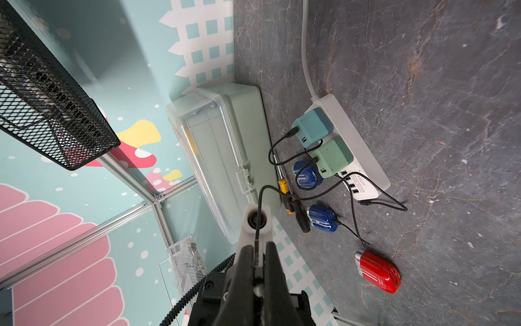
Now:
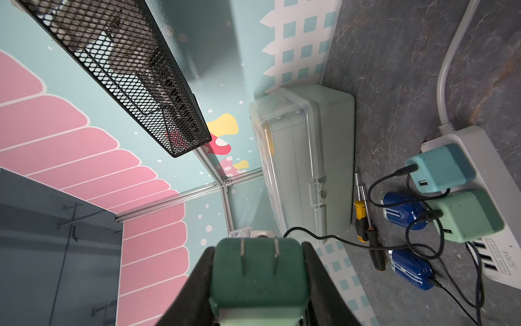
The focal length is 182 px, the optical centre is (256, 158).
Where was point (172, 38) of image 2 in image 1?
[47, 34]
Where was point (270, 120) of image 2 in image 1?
[185, 116]
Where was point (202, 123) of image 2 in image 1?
[103, 124]
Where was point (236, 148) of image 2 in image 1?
[162, 157]
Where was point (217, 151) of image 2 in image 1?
[140, 165]
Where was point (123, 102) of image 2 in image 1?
out of view
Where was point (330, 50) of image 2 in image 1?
[234, 50]
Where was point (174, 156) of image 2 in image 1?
[71, 168]
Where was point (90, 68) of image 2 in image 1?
out of view
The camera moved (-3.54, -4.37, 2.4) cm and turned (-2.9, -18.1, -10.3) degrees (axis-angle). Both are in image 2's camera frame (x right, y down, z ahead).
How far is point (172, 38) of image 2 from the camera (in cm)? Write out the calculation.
Match in image 1: (47, 34)
Lens distortion: small, but non-square pixels can throw off triangulation
Depth ≈ 37.5 cm
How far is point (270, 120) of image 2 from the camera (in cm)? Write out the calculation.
Match in image 1: (185, 116)
Lens distortion: small
Without the rotation = (185, 116) rotated by (2.9, 18.1, 10.3) degrees = (254, 103)
Parallax in y = 103 − 120 = -17 px
Pixels from centre = 103 − 158 = -55 px
Depth = (focal length × move down − pixels from centre × move ahead) ÷ parallax = (182 × (-4.37) − (-55) × 2.4) ÷ (-17) = (-795.34 − (-132)) ÷ (-17) = -663.34 ÷ (-17) = 39.0 cm
